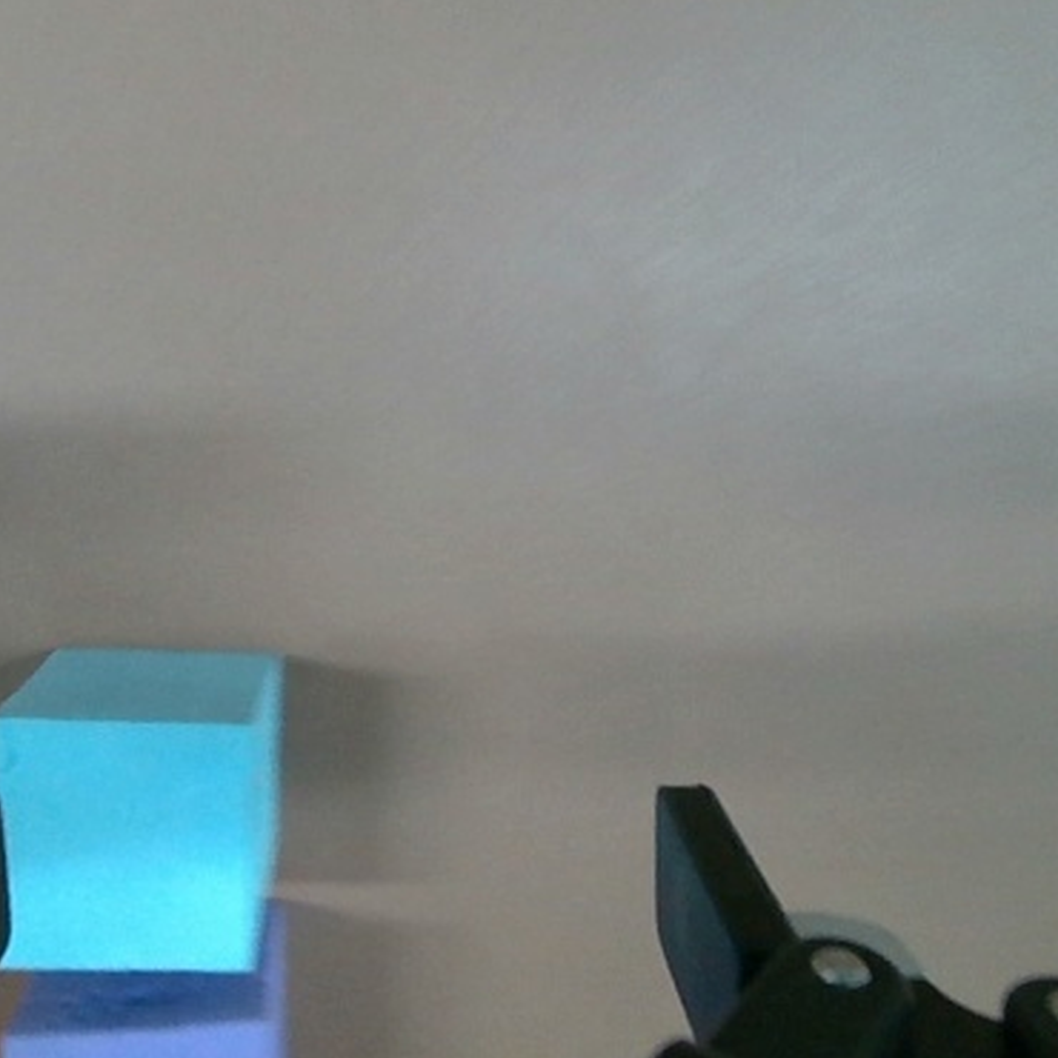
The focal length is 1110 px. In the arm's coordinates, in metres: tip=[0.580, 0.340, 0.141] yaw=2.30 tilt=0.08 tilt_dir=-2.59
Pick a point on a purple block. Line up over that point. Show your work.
Purple block: pixel (87, 1025)
Spot straight below the gripper: (356, 597)
Offset right in the picture ≈ -0.063 m
Offset up in the picture ≈ -0.087 m
Picture right, in the arm's axes = (cos(yaw), sin(yaw)) = (cos(2.30), sin(2.30)) = (-0.666, 0.746)
Picture up, in the arm's axes = (-sin(yaw), cos(yaw)) = (-0.746, -0.666)
Move = offset right * picture right + offset up * picture up = -0.063 * (-0.666, 0.746) + (-0.087) * (-0.746, -0.666) = (0.107, 0.011) m
Goal = tip + move = (0.580, 0.340) + (0.107, 0.011) = (0.687, 0.351) m
Distance to move = sqrt(0.107^2 + 0.011^2) = 0.108 m
Lined up already (within 0.02 m)? 0.108 >= 0.02, so no
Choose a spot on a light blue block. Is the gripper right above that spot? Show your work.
Light blue block: pixel (130, 756)
Spot straight below the gripper: (356, 597)
Offset right in the picture ≈ -0.049 m
Offset up in the picture ≈ -0.022 m
Picture right, in the arm's axes = (cos(yaw), sin(yaw)) = (cos(2.30), sin(2.30)) = (-0.666, 0.746)
Picture up, in the arm's axes = (-sin(yaw), cos(yaw)) = (-0.746, -0.666)
Move = offset right * picture right + offset up * picture up = -0.049 * (-0.666, 0.746) + (-0.022) * (-0.746, -0.666) = (0.049, -0.022) m
Goal = tip + move = (0.580, 0.340) + (0.049, -0.022) = (0.629, 0.318) m
Distance to move = sqrt(0.049^2 + (-0.022)^2) = 0.054 m
Lined up (within 0.02 m)? 0.054 >= 0.02, so no
